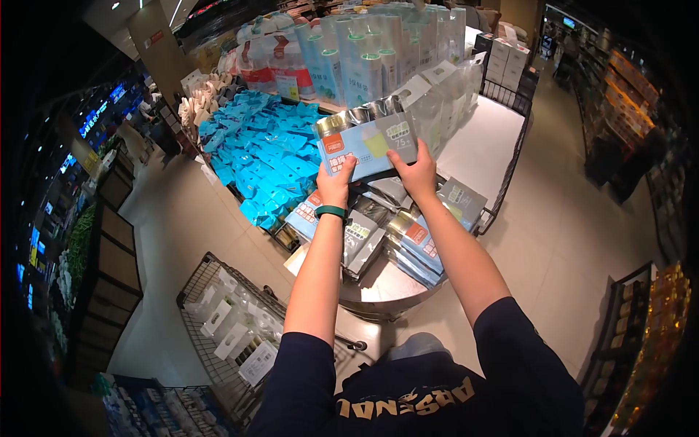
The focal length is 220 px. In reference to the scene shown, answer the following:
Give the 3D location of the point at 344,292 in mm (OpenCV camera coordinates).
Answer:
(-36, 186, 553)

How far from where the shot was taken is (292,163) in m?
0.57

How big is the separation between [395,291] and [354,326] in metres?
1.10

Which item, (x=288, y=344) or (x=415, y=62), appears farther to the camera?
(x=415, y=62)

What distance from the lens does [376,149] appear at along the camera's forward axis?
1.458ft

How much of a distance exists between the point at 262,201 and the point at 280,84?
520mm

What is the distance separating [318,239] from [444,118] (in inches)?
21.34

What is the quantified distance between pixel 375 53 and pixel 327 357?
627 mm

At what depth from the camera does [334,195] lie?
0.45m

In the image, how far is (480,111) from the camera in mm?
812

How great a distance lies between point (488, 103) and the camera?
32.86 inches

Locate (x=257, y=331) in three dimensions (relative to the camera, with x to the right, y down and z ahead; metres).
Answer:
(-0.475, 0.525, 0.885)

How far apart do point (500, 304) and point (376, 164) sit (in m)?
0.35

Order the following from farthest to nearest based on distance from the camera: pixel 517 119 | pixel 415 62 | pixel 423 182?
pixel 517 119
pixel 415 62
pixel 423 182

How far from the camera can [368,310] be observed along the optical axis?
2.631 feet

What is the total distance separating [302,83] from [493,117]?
2.650 feet

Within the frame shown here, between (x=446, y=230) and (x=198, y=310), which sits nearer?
(x=446, y=230)

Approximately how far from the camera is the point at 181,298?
80.8 centimetres

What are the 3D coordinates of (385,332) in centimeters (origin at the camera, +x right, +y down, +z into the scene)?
(17.5, 71.9, 129.3)

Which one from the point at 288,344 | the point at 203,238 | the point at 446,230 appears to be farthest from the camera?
the point at 203,238

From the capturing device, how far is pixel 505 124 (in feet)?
2.49

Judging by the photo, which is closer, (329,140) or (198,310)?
(329,140)

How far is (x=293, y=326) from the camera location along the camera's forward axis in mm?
307
